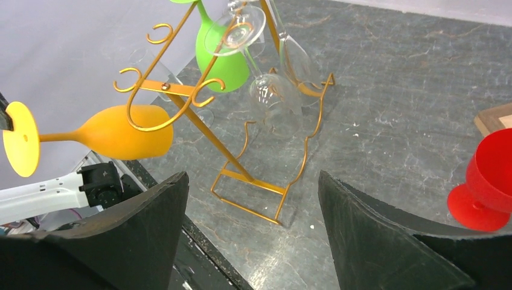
(1) Would the gripper have to move left or right to meet the rack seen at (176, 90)?
Solution: left
(2) Distance between end-effector fingertips and the red cup (mm)? Leave out the unit.
Solution: 308
(3) After a 70 mm push forward along its pointing axis, is the end effector still shy of the rack? (yes/no)
Solution: yes
